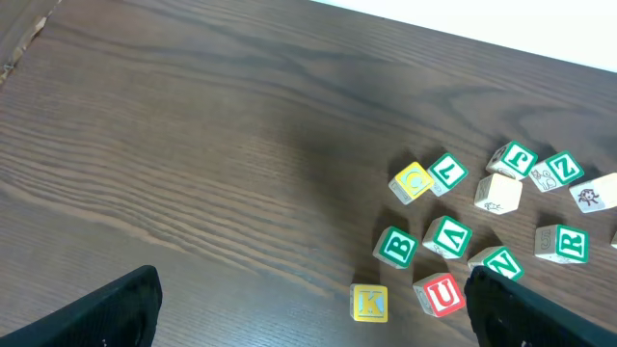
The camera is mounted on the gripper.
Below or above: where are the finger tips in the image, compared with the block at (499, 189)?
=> below
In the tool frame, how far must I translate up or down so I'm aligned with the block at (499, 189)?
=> 7.7cm down
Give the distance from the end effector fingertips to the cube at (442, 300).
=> 23.1cm
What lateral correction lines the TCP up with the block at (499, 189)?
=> 18.7cm to the right
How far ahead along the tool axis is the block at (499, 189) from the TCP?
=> 20.0cm
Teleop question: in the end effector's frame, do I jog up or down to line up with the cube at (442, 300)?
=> down
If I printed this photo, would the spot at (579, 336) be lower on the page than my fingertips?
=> yes
